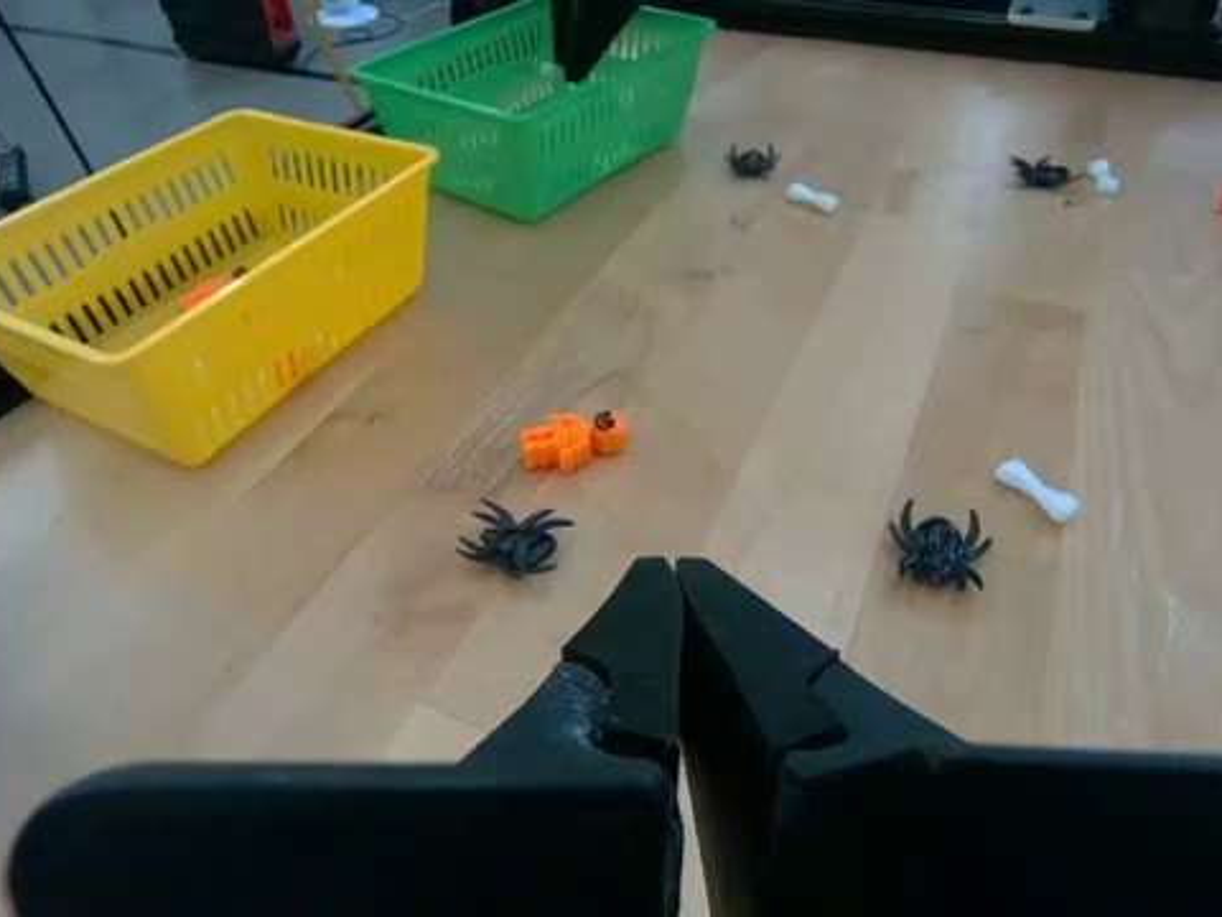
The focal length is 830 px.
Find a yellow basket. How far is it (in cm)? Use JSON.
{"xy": [268, 194], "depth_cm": 36.2}
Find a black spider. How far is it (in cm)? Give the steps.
Location: (938, 551)
Endpoints: (895, 538), (983, 552)
Span in the image = sqrt((983 - 895)^2 + (552 - 538)^2) = 89 px
Real span ≈ 2.4 cm
Depth = focal length * real span / span in the image = 830 * 2.4 / 89 = 22.4 cm
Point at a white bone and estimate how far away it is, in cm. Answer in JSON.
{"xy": [1017, 475], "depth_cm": 24.8}
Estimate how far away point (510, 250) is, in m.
0.365
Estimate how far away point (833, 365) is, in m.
0.297
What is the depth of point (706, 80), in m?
0.503
